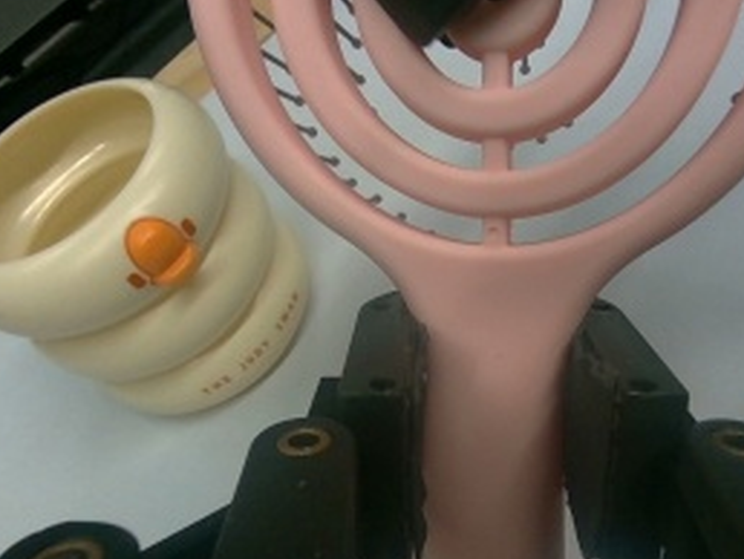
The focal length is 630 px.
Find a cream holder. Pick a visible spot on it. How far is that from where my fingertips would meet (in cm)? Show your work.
Where the fingertips would meet: at (480, 364), depth ≈ 11.4 cm
Cream holder: at (119, 255), depth ≈ 18.5 cm
Ahead = object depth − fingertip depth = 18.5 − 11.4 = 7.1 cm
Right of the fingertips ≈ -10.1 cm
Down from the fingertips ≈ -2.8 cm
Straight-line distance = √(ahead² + right² + down²) = √(7.1² + (-10.1)² + (-2.8)²) = 12.7 cm
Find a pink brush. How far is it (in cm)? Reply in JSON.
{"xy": [497, 292], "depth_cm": 8.9}
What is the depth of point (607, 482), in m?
0.078
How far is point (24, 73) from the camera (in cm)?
171.8
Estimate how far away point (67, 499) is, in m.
0.261
